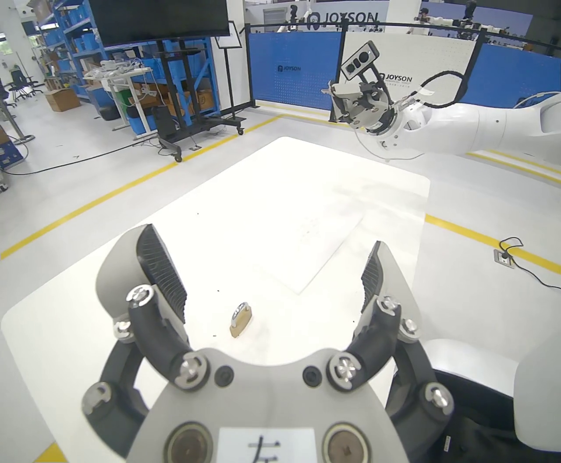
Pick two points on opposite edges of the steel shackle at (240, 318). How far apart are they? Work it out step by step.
True span ≈ 5.0 cm
Edge pixels: (231, 334), (249, 304)
Span in the image = √((249 − 231)² + (334 − 304)²) = 35 px
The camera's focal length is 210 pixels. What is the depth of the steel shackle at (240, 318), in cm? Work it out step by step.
Distance = focal length × true span ÷ span in the image = 210 × 5.0 ÷ 35 = 30.0 cm
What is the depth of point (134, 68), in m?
2.279
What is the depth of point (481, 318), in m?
0.993
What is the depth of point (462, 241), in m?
1.379
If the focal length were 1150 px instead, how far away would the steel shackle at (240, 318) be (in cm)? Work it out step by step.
Distance = focal length × true span ÷ span in the image = 1150 × 5.0 ÷ 35 = 164.3 cm
